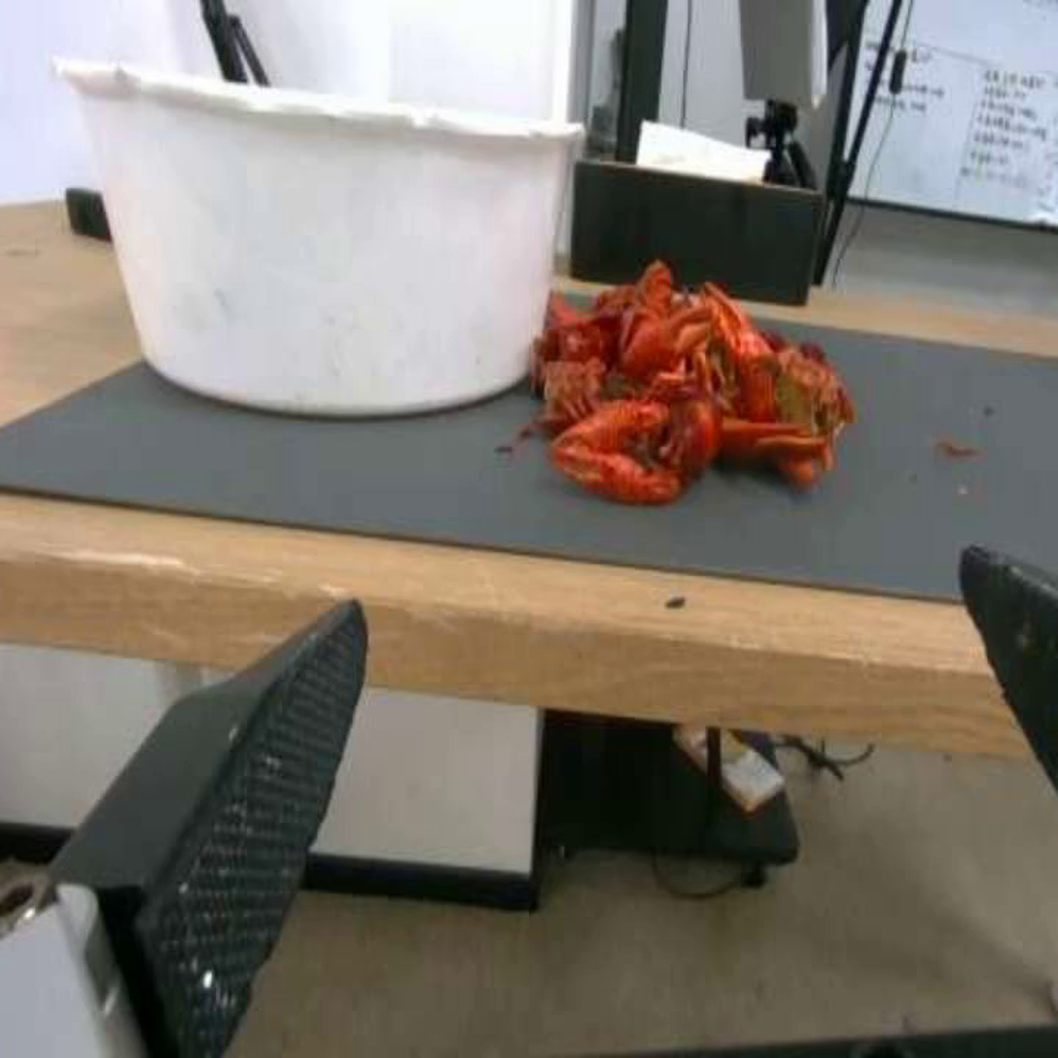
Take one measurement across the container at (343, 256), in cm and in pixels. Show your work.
Actual size ≈ 17.9 cm
Edges: (110, 226), (550, 283)
Size in pixels = sqrt((550 - 110)^2 + (283 - 226)^2) = 444 px
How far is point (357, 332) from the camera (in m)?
0.275
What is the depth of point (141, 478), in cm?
22.9
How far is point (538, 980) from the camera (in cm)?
100.7
